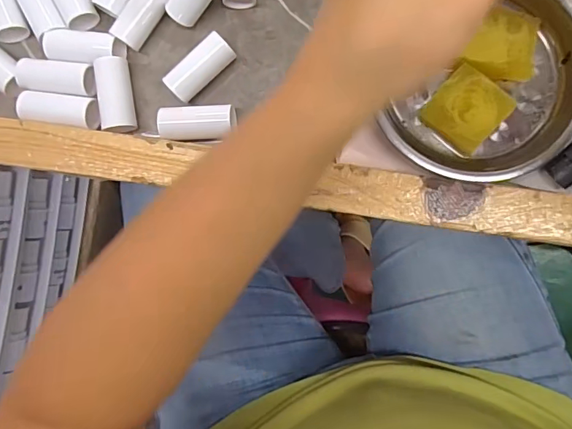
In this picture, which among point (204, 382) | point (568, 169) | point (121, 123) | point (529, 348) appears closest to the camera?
point (568, 169)

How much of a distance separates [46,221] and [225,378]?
22.7 centimetres

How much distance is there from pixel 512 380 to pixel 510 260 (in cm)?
9.5

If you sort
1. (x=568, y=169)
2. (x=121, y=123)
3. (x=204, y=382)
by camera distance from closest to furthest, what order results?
(x=568, y=169) → (x=121, y=123) → (x=204, y=382)

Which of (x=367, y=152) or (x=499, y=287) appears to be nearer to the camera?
(x=367, y=152)

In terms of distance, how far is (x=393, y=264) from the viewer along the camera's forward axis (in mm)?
420

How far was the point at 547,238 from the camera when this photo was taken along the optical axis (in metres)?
0.25

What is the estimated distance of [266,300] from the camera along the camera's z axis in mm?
449

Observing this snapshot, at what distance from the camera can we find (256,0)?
0.28m

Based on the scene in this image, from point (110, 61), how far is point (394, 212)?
199 mm

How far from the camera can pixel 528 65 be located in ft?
0.84

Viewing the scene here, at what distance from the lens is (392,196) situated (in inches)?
10.30

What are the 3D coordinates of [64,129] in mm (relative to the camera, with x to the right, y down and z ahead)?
(-134, -54, 278)

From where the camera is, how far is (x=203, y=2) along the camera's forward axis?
27.2cm

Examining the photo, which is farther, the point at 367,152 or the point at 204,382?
the point at 204,382

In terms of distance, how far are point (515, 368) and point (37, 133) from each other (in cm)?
38.9

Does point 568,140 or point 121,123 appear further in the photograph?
point 121,123

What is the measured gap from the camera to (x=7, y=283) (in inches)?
16.09

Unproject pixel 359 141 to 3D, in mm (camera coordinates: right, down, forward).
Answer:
(47, -46, 275)

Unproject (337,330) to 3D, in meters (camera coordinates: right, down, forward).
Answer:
(0.059, 0.127, 0.518)

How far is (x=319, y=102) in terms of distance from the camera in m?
0.16

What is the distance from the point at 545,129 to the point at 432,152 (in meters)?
0.07
